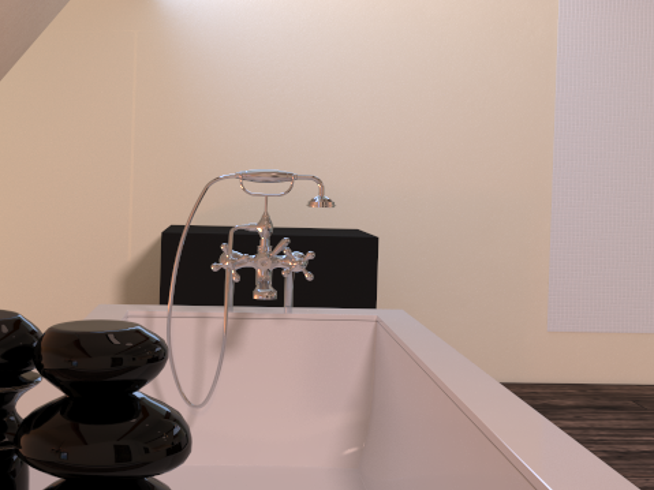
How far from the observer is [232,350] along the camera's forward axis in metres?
3.03

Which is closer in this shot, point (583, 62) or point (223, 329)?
point (223, 329)

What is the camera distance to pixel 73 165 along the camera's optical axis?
5855 millimetres

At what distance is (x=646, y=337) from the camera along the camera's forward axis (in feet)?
20.2

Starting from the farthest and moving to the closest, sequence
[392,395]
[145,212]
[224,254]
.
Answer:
1. [145,212]
2. [224,254]
3. [392,395]

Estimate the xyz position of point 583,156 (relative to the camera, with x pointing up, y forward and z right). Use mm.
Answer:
(445, 6048, 1283)

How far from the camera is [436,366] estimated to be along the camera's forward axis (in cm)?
224

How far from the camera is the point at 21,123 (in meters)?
5.83

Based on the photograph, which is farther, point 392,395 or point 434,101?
point 434,101

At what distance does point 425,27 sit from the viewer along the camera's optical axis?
5.97 metres

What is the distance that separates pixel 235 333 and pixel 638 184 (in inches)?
141

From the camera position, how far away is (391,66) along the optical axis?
596 centimetres

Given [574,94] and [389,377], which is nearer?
[389,377]

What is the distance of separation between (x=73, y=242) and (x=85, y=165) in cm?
38

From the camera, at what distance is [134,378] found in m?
1.05

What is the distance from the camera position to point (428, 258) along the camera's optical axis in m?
6.02

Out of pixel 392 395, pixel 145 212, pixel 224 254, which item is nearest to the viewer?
pixel 392 395

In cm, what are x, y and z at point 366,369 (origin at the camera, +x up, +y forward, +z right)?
(-31, 305, 10)

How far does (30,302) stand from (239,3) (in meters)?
1.78

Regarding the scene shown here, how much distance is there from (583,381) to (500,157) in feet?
3.96

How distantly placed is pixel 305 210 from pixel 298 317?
2921 mm

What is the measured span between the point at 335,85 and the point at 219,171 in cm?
71

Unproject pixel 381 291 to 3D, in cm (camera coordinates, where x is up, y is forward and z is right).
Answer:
(-23, 601, 27)
